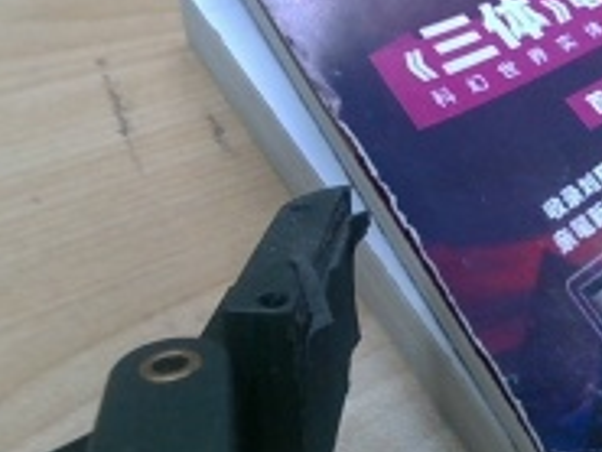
Please report the distance between the lens and the point at column 440, row 313.
~5.0 inches
What depth does the camera see the point at column 294, row 21 at?
~6.5 inches
Is distance camera to the point at column 515, row 37 smaller than 5 inches?
no
Please report the distance between the lens and the point at column 574, row 326.
~4.8 inches
Compute the depth of the point at column 268, row 121 in camera coordinates.
~6.6 inches
Tell me the distance between the camera and the point at column 30, row 232.
~6.9 inches
Please report the distance between the lens and the point at column 304, row 164.
~6.2 inches
